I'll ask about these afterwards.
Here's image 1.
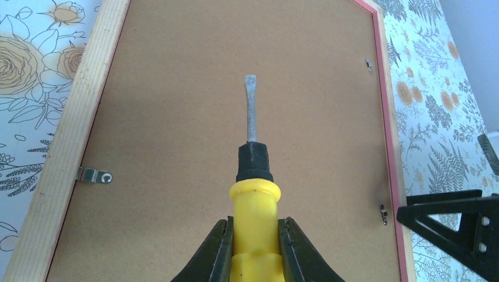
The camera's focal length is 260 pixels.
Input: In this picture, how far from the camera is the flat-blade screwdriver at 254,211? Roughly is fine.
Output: 8 cm
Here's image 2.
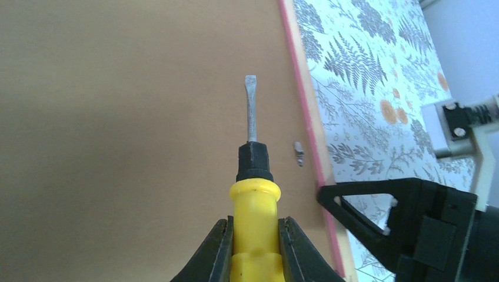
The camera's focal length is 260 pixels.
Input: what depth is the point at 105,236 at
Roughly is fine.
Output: 15 cm
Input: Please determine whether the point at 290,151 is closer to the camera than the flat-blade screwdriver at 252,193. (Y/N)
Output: N
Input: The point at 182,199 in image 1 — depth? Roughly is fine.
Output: 18 cm
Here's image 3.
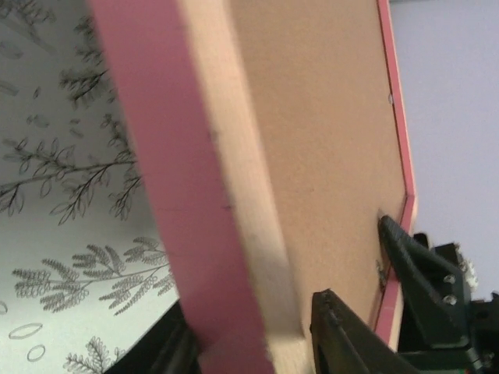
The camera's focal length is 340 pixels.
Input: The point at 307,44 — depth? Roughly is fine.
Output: 16 cm
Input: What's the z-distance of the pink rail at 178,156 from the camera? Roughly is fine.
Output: 7 cm
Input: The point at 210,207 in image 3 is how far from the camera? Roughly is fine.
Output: 7 cm
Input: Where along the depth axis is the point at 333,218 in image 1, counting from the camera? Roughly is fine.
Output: 25 cm
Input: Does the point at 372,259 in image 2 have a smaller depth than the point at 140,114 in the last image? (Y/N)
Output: N
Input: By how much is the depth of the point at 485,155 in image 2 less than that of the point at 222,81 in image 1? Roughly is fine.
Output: 7 cm
